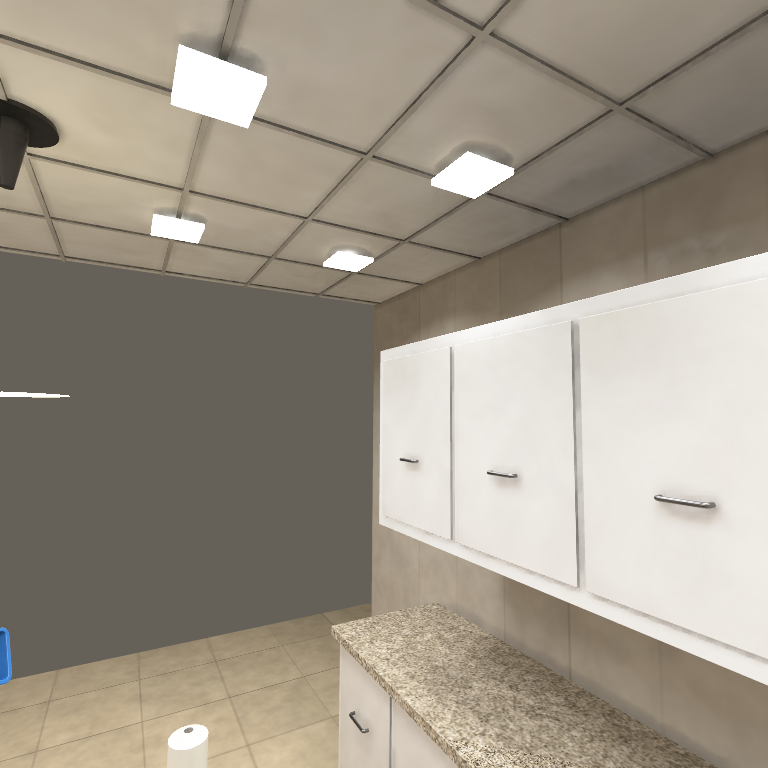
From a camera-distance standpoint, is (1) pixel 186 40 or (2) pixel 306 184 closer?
(1) pixel 186 40

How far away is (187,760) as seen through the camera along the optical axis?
1.43 meters

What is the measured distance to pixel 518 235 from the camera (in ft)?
8.68

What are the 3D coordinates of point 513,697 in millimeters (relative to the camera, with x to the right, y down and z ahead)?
(578, 1399, 2058)

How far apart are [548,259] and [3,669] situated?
9.432ft

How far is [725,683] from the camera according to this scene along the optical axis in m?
1.71

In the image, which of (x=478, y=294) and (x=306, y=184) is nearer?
(x=306, y=184)

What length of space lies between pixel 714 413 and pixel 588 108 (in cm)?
111.4

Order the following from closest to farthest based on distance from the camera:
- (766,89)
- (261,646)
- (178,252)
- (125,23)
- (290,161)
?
(125,23) < (766,89) < (290,161) < (178,252) < (261,646)

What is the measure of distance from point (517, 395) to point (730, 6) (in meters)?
1.18

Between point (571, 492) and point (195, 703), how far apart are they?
3.53 m

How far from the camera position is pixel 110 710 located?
3382 mm

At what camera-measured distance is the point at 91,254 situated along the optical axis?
3.00 metres

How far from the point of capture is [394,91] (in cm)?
149.0

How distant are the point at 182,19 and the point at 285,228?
134.8 cm

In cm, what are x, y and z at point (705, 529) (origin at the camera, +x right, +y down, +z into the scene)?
(76.4, 34.6, 109.6)

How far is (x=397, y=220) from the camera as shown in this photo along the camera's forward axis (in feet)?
8.06

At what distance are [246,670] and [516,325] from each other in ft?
12.65

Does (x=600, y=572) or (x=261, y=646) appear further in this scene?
(x=261, y=646)

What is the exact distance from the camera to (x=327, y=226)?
8.331ft

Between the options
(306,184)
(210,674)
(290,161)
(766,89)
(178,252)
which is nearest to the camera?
(766,89)

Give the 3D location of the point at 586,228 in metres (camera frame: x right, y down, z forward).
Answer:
(1.018, -0.782, 2.319)

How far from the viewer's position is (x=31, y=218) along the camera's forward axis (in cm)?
246.4
